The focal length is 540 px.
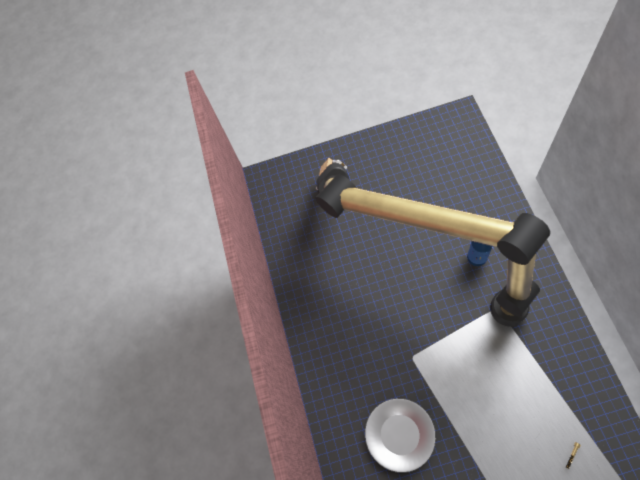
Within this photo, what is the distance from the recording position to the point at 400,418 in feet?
3.901

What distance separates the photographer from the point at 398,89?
2.408 metres

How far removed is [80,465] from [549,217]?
197.4cm

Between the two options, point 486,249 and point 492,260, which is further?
point 492,260

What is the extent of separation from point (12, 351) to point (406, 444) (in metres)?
1.728

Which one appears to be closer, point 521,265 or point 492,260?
point 521,265

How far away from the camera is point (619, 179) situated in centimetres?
157.6

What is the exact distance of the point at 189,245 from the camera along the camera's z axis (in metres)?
2.235

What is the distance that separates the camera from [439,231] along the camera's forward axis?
1.013 m

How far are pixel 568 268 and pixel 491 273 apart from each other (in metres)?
0.854

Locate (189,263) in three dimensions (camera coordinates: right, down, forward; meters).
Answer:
(-0.535, 0.096, 2.202)

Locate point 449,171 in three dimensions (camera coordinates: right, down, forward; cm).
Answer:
(34.3, -18.1, 142.1)

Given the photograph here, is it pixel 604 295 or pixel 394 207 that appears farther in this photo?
pixel 604 295

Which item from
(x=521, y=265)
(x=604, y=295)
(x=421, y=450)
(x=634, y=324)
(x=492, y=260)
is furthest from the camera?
(x=604, y=295)

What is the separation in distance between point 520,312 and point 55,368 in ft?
5.854

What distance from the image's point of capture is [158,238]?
7.441 ft

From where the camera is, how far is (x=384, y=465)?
1.145 meters

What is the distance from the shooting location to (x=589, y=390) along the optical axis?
3.819 ft

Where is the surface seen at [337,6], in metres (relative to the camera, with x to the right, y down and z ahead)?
(0.087, -1.156, 2.657)

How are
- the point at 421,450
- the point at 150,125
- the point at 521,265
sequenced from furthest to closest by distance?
the point at 150,125 → the point at 421,450 → the point at 521,265

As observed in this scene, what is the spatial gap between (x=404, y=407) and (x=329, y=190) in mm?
509

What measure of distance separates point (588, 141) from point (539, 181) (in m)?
0.451

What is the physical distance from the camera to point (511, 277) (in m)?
1.050
